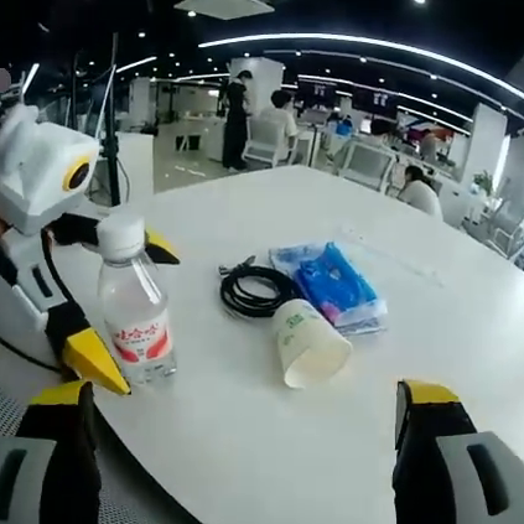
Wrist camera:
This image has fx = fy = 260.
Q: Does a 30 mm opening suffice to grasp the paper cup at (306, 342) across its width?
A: No.
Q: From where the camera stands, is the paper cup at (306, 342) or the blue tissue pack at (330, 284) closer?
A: That's the paper cup.
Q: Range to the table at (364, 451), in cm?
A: Roughly 19.5 cm from the viewpoint.
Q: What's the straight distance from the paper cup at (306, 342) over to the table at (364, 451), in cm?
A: The distance is about 13.4 cm.
